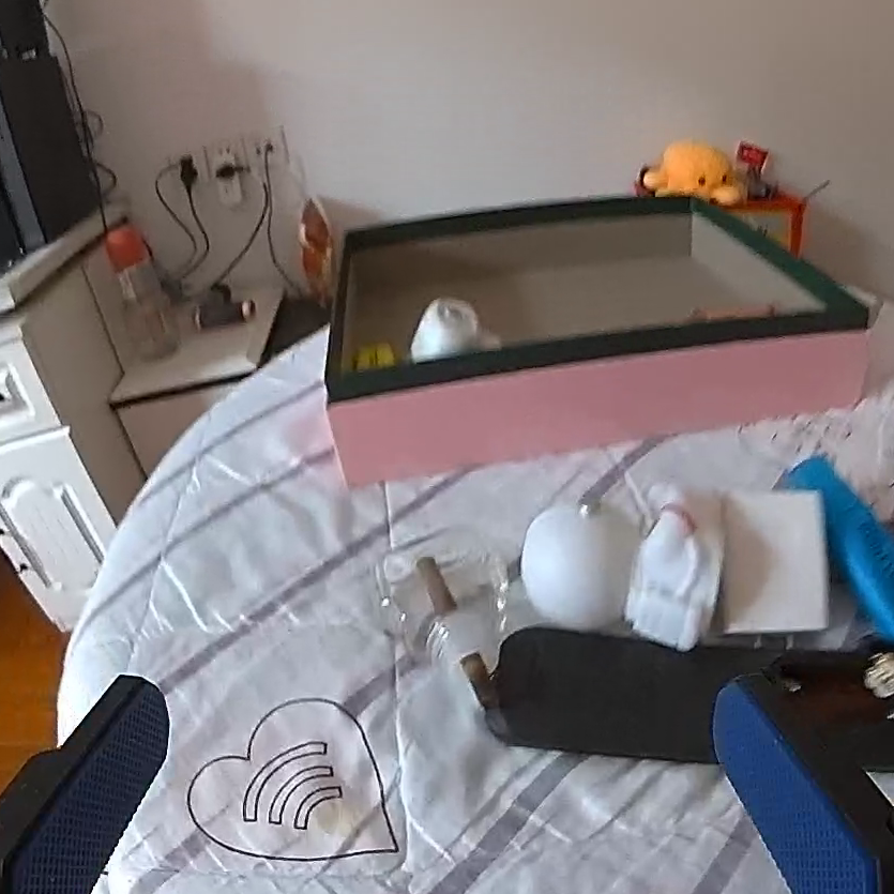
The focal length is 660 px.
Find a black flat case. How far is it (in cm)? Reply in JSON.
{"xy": [623, 697], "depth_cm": 18.9}
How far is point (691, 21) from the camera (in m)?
1.050
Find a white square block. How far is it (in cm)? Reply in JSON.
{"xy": [778, 562], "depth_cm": 19.9}
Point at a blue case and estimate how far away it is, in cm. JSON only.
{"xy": [875, 562], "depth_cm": 19.6}
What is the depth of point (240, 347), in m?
1.137
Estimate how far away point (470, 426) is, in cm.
29.5
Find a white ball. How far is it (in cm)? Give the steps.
Position in the image: (575, 562)
Endpoints: (562, 628), (590, 501)
Size in pixels = √((590 - 562)² + (628 - 501)²) = 130 px
Real size ≈ 4.2 cm
Distance from the camera = focal length × real size / size in pixels = 660 × 4.2 / 130 = 21.3 cm
